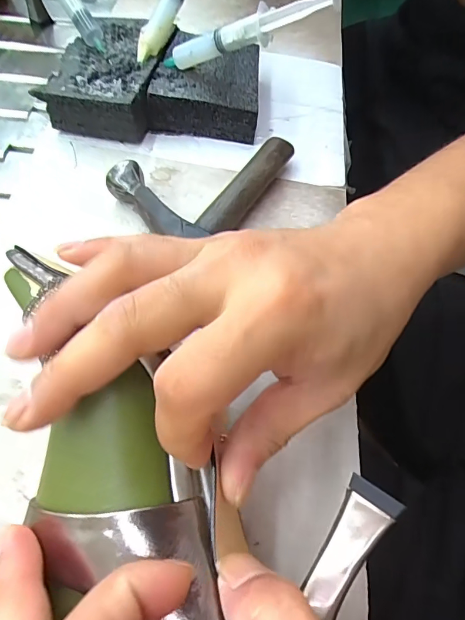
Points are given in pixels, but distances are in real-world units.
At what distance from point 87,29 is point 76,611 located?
40.4 centimetres

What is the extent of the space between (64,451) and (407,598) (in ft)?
0.85

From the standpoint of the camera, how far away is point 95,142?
0.34 metres

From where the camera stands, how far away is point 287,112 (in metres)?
0.36

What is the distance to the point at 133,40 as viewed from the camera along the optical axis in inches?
14.35

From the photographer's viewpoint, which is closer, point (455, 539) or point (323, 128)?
point (455, 539)

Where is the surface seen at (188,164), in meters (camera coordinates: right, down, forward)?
(-0.035, -0.116, 0.329)

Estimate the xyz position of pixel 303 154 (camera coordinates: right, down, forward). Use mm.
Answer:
(58, -127, 339)

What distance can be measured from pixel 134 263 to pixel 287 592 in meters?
0.12

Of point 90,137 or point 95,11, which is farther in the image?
point 95,11

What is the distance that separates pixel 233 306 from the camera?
0.14 m

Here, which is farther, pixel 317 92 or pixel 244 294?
pixel 317 92

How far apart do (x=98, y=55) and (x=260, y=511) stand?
369 mm

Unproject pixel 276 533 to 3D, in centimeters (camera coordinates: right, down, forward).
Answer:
(2.1, 11.0, 20.3)

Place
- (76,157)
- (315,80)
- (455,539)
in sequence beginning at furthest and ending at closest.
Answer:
1. (315,80)
2. (76,157)
3. (455,539)

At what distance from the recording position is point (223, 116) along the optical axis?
0.33m

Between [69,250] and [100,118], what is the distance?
0.18 meters

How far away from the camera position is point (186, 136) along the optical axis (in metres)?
0.34

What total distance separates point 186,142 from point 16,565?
0.30 metres

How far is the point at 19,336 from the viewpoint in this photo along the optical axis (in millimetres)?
151

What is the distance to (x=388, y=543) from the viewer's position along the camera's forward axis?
30.1cm

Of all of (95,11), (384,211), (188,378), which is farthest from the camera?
(95,11)

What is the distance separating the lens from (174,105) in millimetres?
325
